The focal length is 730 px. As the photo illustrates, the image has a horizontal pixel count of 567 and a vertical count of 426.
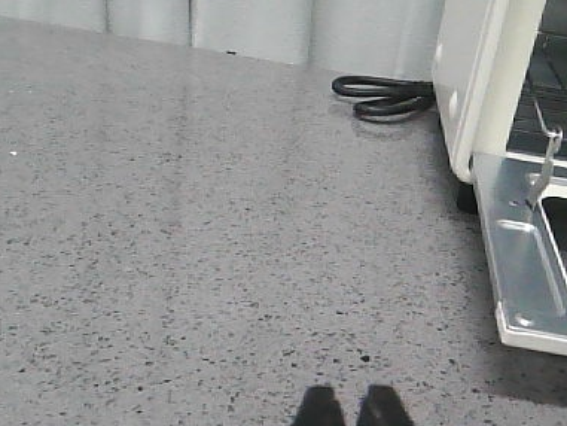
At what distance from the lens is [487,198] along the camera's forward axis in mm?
356

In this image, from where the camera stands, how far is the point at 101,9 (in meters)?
0.670

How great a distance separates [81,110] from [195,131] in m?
0.076

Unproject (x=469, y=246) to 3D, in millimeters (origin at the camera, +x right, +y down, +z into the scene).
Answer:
(101, 18, 391)

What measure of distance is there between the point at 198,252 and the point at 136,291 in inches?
1.72

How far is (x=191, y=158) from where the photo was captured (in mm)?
456

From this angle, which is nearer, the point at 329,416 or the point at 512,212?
the point at 329,416

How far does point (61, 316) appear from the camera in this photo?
302 millimetres

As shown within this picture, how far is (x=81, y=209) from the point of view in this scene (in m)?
0.383

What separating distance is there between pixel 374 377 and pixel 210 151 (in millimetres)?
228

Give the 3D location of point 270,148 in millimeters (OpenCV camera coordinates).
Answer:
(-9, -43, 488)

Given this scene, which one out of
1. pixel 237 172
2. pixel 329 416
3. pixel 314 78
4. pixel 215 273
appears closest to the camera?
pixel 329 416

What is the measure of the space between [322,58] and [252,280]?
38.5 cm

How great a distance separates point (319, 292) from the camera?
1.103 feet

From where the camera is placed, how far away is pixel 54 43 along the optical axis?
0.628 metres

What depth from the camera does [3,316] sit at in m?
0.299

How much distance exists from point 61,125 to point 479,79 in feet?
0.851

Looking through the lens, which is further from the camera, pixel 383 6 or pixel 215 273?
pixel 383 6

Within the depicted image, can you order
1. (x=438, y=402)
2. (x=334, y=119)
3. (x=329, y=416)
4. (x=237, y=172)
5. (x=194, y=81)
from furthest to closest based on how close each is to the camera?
(x=194, y=81) > (x=334, y=119) > (x=237, y=172) > (x=438, y=402) > (x=329, y=416)

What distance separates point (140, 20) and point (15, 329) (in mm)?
435

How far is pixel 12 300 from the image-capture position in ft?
1.015

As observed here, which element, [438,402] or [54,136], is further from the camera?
[54,136]

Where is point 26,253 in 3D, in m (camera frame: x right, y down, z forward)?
(-0.114, 0.018, 0.341)
